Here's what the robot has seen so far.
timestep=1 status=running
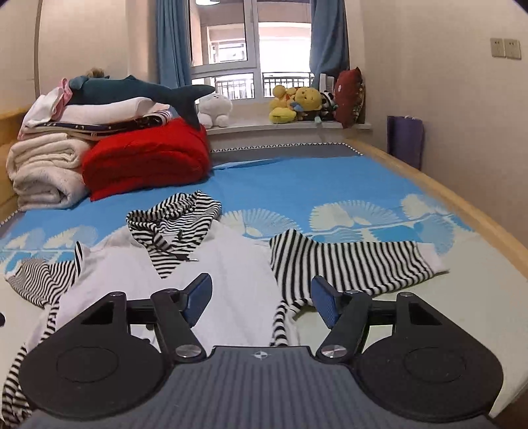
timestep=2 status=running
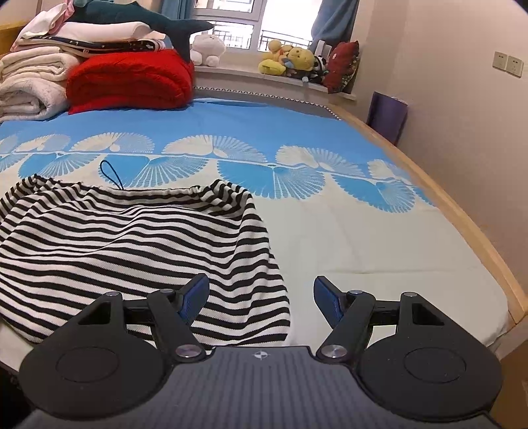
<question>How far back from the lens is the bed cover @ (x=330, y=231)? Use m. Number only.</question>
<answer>0.447</answer>
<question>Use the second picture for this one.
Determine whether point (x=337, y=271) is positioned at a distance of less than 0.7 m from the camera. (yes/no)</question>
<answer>Yes.</answer>
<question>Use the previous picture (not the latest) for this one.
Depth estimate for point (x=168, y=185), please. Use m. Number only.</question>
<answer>1.020</answer>
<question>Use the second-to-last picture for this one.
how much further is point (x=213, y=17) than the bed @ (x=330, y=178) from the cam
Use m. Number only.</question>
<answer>0.789</answer>
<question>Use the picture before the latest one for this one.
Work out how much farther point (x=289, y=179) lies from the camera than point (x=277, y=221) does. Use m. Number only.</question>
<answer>0.282</answer>
